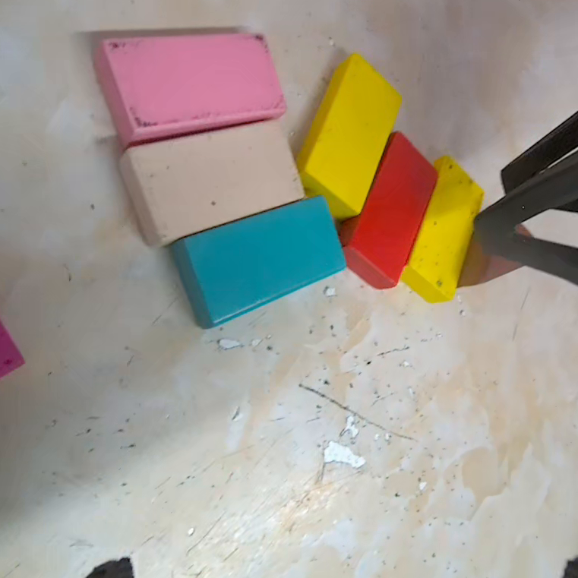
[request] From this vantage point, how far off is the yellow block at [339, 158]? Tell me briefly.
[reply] 20.6cm from the camera.
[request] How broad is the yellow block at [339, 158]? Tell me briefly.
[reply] Just about 3.3cm.
